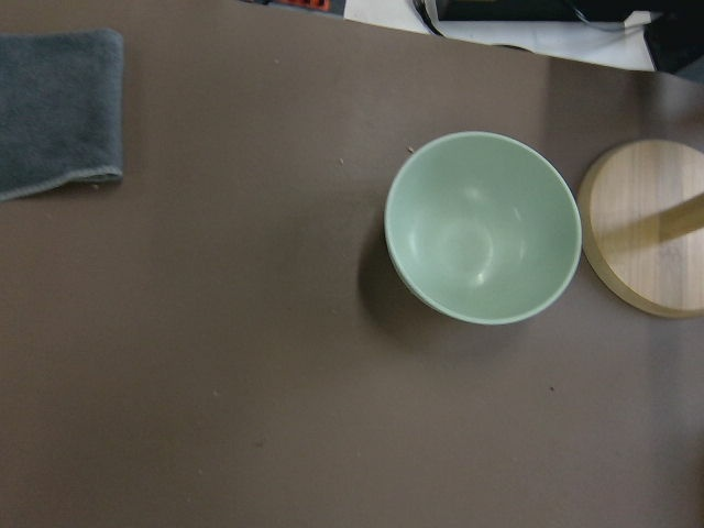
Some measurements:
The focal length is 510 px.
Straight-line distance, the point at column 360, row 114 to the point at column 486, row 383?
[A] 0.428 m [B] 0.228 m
[B]
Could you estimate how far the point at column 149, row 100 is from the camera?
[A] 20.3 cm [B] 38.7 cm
[B]
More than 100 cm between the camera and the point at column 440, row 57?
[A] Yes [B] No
[B]
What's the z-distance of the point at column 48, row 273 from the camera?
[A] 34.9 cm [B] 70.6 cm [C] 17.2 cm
[A]
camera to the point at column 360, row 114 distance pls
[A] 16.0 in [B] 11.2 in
[A]
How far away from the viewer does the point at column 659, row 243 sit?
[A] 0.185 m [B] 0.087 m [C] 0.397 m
[C]
